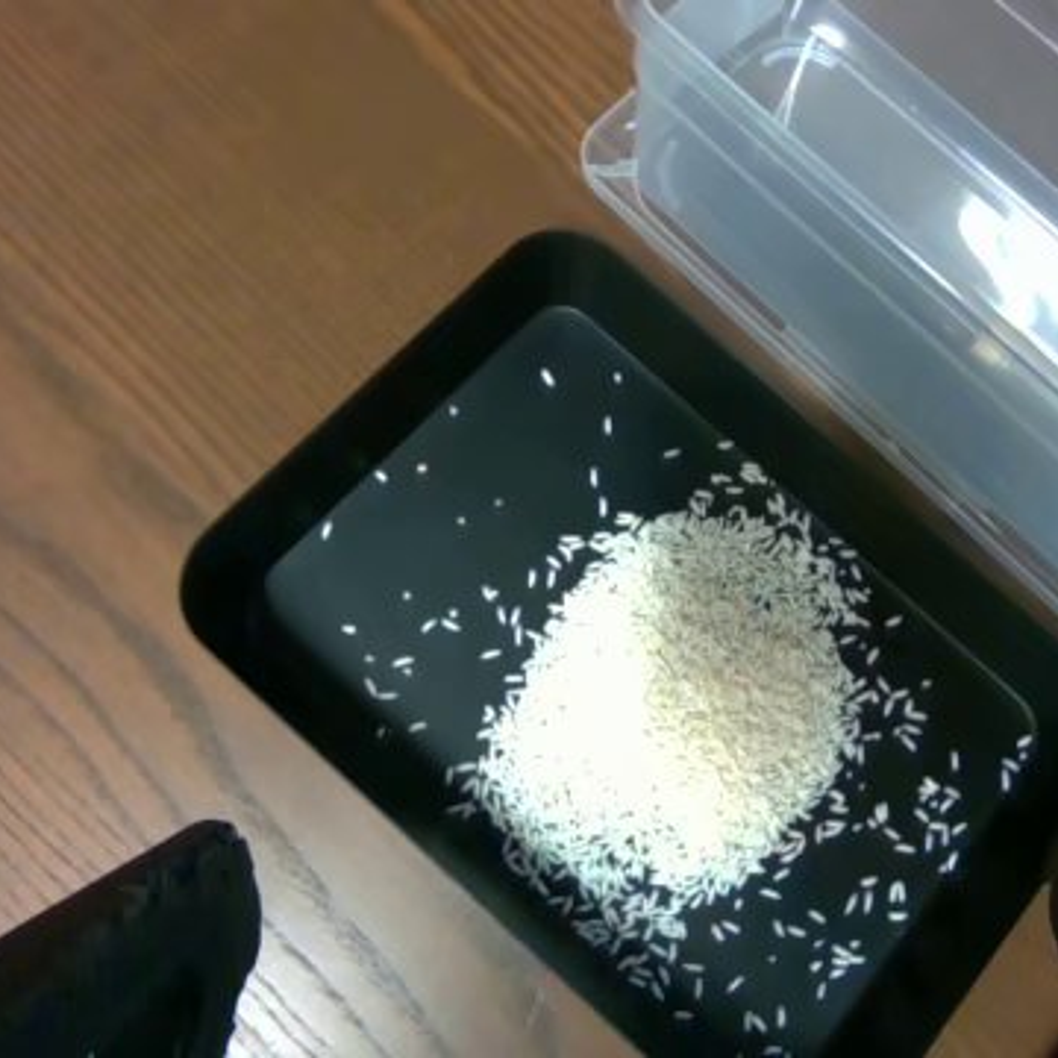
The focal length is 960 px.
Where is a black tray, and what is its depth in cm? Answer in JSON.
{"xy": [559, 312], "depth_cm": 36.5}
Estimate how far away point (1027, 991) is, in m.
0.33
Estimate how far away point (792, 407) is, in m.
0.35
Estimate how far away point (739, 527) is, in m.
0.35
